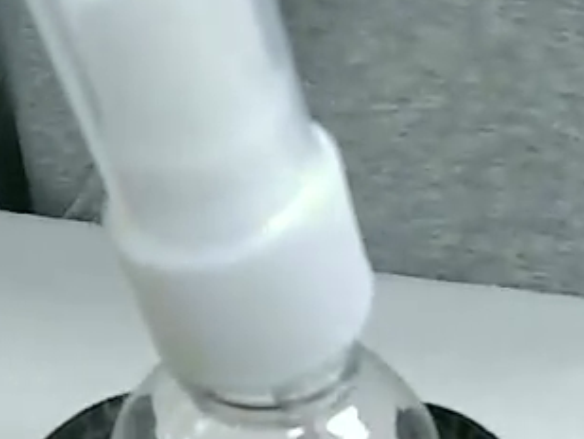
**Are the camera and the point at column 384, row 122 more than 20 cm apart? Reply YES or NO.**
YES

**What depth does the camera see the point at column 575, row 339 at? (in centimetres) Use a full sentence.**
The distance between the lens and the point at column 575, row 339 is 30.1 cm.

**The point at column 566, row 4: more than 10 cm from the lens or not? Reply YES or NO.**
YES

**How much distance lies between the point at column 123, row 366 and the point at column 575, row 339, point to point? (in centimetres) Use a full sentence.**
The real-world distance between the point at column 123, row 366 and the point at column 575, row 339 is approximately 15.8 cm.

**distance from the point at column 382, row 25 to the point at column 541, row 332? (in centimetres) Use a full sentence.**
The point at column 382, row 25 and the point at column 541, row 332 are 12.1 cm apart.

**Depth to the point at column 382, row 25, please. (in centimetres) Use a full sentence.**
The z-distance from the camera to the point at column 382, row 25 is 28.4 cm.

